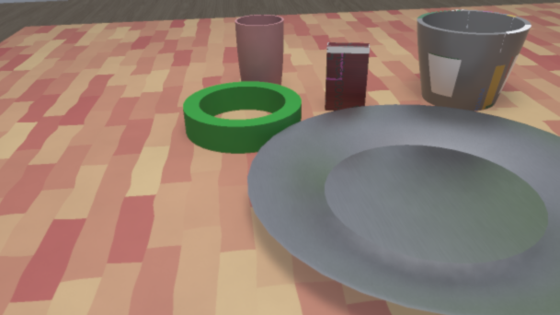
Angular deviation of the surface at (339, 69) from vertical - 0°
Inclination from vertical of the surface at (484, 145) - 72°
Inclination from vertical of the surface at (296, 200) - 76°
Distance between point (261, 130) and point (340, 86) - 106 millimetres
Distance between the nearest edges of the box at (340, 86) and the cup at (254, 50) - 50 millimetres
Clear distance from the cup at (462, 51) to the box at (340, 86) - 51 millimetres
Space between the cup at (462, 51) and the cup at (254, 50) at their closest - 125 millimetres
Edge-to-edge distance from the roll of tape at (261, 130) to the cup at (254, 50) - 9 millimetres
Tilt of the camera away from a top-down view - 61°
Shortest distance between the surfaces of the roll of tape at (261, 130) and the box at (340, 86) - 30 millimetres
